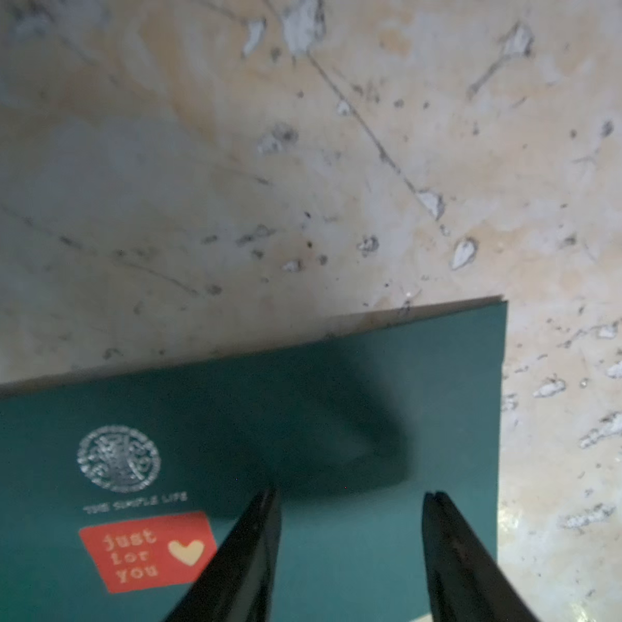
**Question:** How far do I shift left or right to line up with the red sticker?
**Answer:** The side offset from the fingertips to the red sticker works out to 6.4 centimeters to the left.

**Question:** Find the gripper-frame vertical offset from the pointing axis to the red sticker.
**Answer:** Relative to where the jaws point in the wrist view, the red sticker is 2.2 centimeters down.

